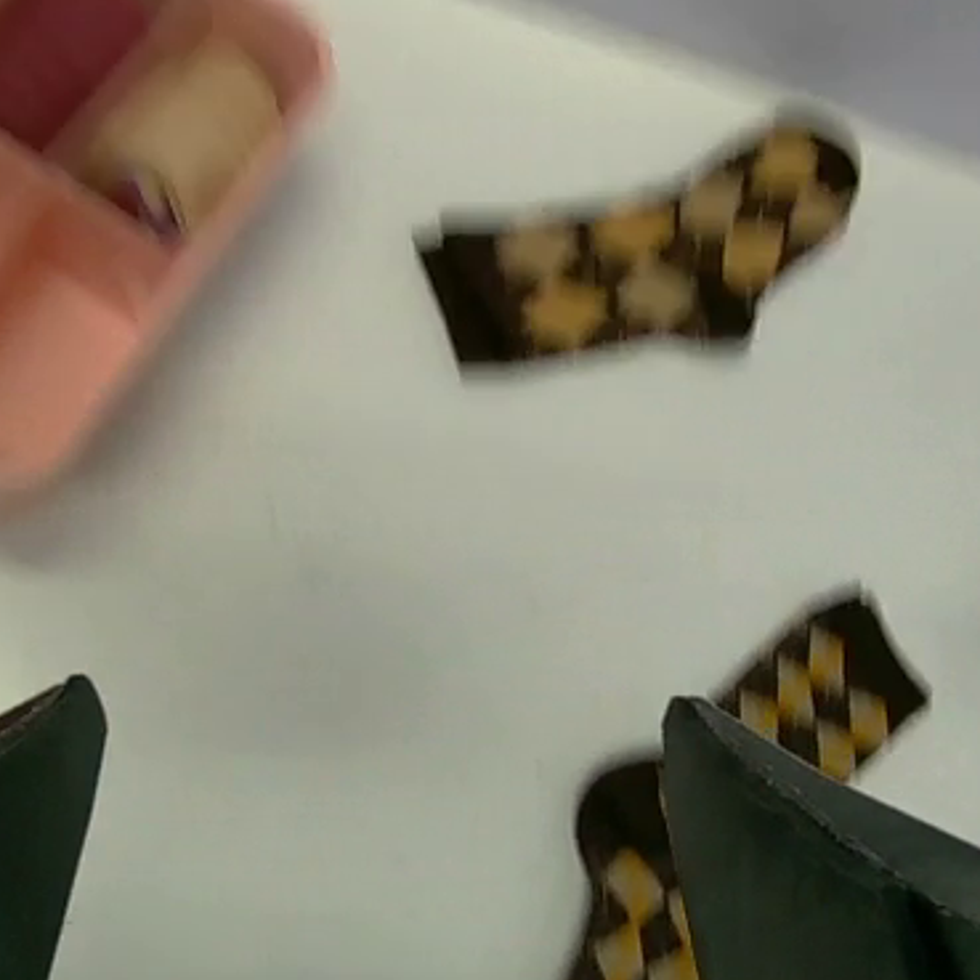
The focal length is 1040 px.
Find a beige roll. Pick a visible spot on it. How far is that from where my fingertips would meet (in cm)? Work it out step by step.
Where the fingertips would meet: pixel (379, 714), depth ≈ 14.9 cm
Beige roll: pixel (179, 139), depth ≈ 39.5 cm
Forward = object depth - fingertip depth = 39.5 - 14.9 = 24.6 cm
Right of the fingertips ≈ -8.7 cm
Down from the fingertips ≈ -19.0 cm
Straight-line distance = √(forward² + right² + down²) = √(24.6² + (-8.7)² + (-19.0)²) = 32.3 cm
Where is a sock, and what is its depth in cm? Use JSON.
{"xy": [681, 258], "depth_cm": 55.3}
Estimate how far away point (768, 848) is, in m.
0.106
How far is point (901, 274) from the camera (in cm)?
62.7
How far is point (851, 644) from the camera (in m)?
0.543
